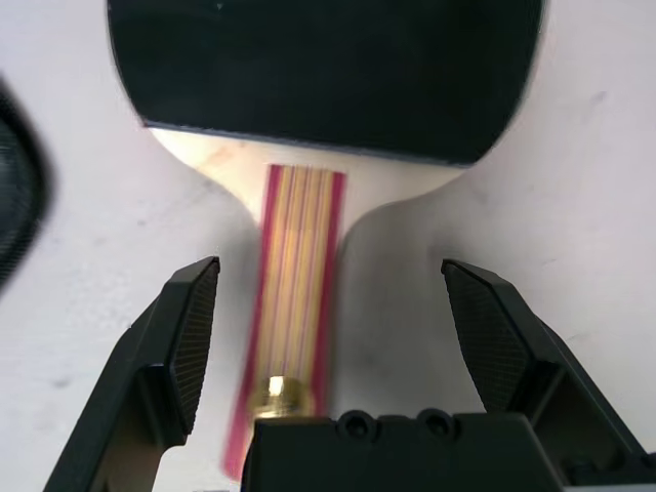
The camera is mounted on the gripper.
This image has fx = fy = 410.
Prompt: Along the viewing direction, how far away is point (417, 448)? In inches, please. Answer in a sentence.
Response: Relative to the camera, point (417, 448) sits at a depth of 2.4 inches.

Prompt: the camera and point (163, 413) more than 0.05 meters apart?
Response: Yes.

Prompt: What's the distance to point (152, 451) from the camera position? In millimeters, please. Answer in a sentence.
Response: The distance from the camera to point (152, 451) is 84 millimeters.

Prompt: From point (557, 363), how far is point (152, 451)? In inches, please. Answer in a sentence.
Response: Taking depth into account, point (557, 363) and point (152, 451) are 3.4 inches apart.

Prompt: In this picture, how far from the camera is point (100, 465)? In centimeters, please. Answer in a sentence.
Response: From the lens, point (100, 465) is about 6.1 centimeters away.

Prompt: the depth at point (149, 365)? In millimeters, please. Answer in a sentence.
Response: The camera is separated from point (149, 365) by 79 millimeters.

